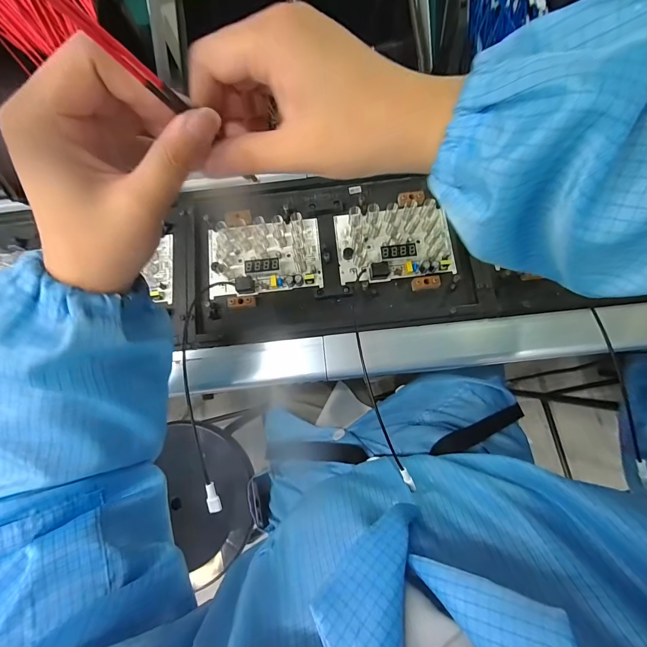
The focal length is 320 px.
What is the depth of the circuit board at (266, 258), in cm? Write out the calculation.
Endpoints: (208, 253), (320, 253)
True size: about 13.4 cm
Size in pixels = 320 - 208 = 112 px
Depth = focal length * true size / size in pixels = 320 * 13.4 / 112 = 38.3 cm
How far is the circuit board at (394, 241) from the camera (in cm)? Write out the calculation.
Endpoints: (336, 247), (449, 235)
True size: about 13.2 cm
Size in pixels = sqrt((449 - 336)^2 + (247 - 235)^2) = 114 px
Depth = focal length * true size / size in pixels = 320 * 13.2 / 114 = 37.1 cm
